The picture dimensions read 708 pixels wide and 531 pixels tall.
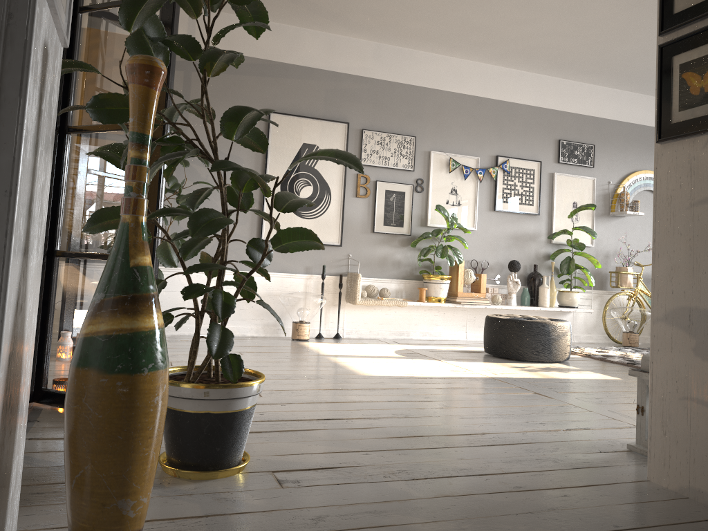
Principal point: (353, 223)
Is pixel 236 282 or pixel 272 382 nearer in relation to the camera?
pixel 236 282

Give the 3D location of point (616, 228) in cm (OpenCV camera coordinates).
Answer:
(309, 6, 720)

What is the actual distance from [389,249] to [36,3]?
17.0 feet

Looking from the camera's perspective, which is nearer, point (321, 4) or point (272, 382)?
point (272, 382)

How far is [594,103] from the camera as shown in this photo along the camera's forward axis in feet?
23.6

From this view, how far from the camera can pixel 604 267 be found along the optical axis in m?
7.11

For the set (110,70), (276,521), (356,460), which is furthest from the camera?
(110,70)

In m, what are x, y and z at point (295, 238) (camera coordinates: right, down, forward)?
(-0.19, 0.05, 1.98)

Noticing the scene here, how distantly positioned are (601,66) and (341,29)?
9.37 ft

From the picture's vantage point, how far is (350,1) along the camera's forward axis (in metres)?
5.35

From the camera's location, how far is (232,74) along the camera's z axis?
5739 millimetres

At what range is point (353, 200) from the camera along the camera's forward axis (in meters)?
6.09

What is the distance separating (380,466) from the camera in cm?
209

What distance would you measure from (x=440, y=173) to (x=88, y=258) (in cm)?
437

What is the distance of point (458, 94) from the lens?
6.56 meters

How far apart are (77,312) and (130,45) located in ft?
4.30

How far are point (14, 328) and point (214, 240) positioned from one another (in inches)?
175

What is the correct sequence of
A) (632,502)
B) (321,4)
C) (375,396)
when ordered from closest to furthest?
1. (632,502)
2. (375,396)
3. (321,4)

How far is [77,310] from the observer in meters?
2.61

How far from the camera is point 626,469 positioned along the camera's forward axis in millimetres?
2225

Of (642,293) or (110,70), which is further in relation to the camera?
(642,293)

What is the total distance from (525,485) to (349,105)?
465cm

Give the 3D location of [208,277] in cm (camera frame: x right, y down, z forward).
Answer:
(-49, 18, 207)
